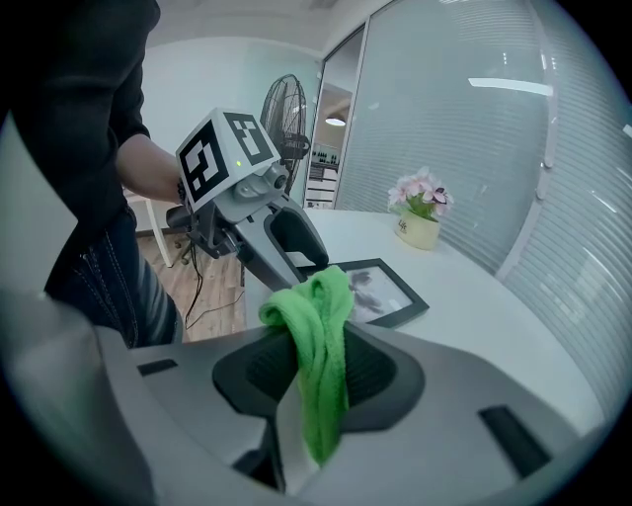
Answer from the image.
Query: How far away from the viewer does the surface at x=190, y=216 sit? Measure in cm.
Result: approximately 11.0 cm
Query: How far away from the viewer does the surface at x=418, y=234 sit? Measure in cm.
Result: approximately 34.0 cm
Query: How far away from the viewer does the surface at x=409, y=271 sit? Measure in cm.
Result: approximately 25.0 cm
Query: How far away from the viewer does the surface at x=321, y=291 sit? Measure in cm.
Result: approximately 10.7 cm
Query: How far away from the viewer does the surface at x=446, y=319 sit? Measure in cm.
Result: approximately 15.9 cm
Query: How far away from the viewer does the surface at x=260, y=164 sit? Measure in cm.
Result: approximately 11.2 cm
